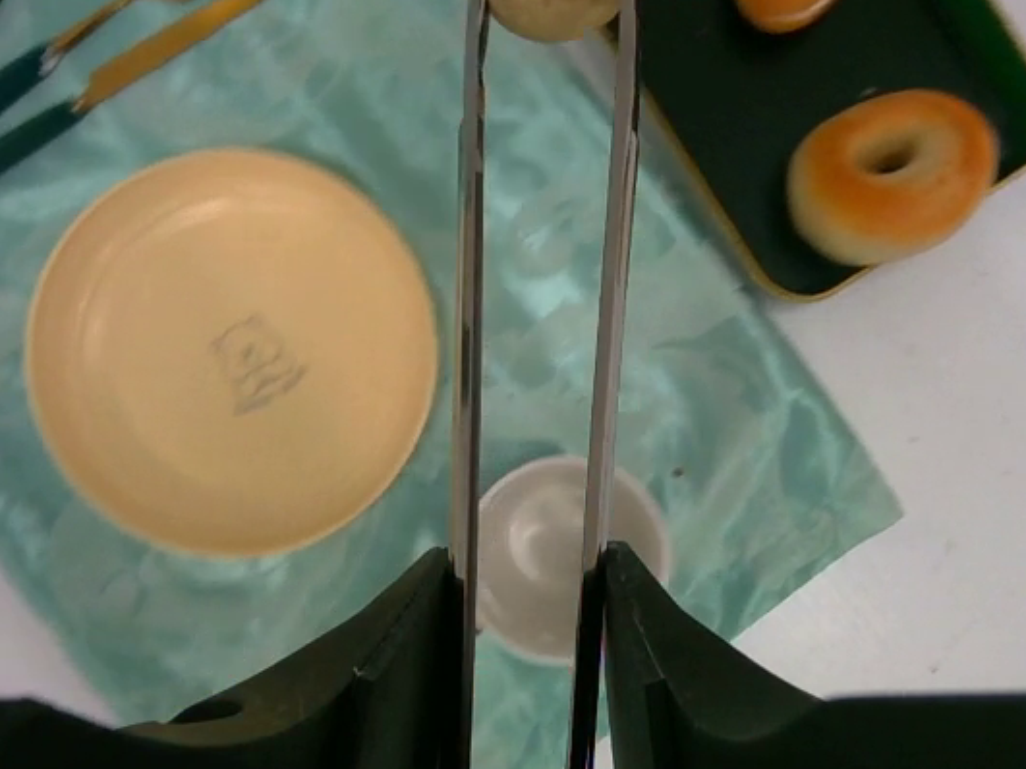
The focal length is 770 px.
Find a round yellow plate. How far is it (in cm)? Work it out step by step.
Location: (232, 341)
Endpoints: (26, 352), (435, 352)
Span in pixels = 435 - 26 = 409 px
Real span ≈ 19.7 cm
Depth = focal length × real span / span in pixels = 770 × 19.7 / 409 = 37.1 cm
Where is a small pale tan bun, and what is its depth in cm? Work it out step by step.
Location: (889, 176)
Endpoints: (791, 210), (996, 141)
Span in pixels = √((996 - 791)² + (210 - 141)²) = 216 px
Real span ≈ 9.8 cm
Depth = focal length × real span / span in pixels = 770 × 9.8 / 216 = 34.9 cm
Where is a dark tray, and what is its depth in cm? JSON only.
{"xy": [739, 91], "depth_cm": 39.6}
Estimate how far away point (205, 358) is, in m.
0.387
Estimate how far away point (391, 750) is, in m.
0.079
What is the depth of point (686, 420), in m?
0.396
